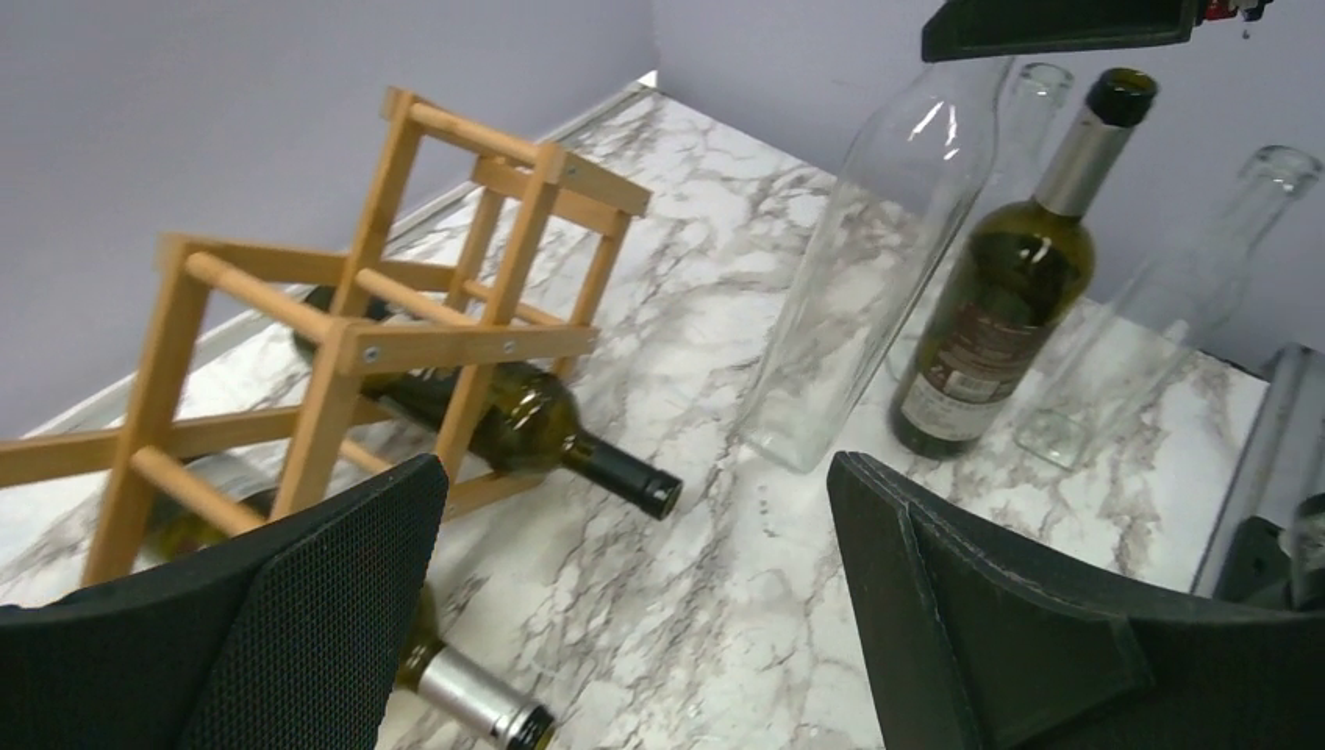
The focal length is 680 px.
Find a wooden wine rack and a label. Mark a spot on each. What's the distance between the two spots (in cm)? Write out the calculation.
Wooden wine rack: at (549, 335), depth ~ 42.3 cm
Label: at (963, 386), depth ~ 45.0 cm
Gap across the image ~ 27.3 cm
Depth gap = 45.0 - 42.3 = 2.7 cm
Straight-line distance = sqrt(gap across the image**2 + depth gap**2) = sqrt(27.3**2 + 2.7**2) = 27.4 cm
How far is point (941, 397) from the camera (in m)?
0.47
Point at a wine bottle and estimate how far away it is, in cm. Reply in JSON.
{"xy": [439, 675], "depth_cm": 33.8}
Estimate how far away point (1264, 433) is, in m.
0.55
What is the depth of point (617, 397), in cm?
55.8
